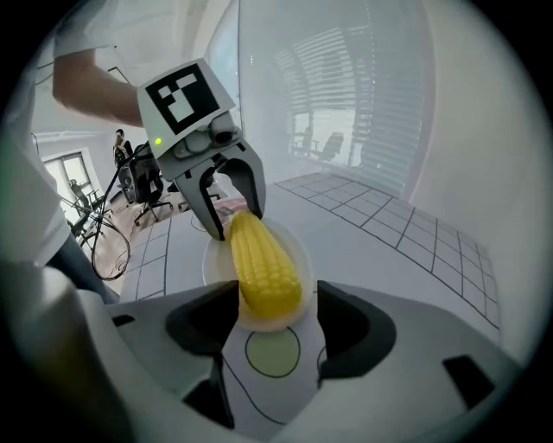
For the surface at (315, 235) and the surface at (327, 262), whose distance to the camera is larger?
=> The surface at (315, 235)
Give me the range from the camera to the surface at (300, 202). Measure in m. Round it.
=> 0.28 meters
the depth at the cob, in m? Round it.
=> 0.10 meters
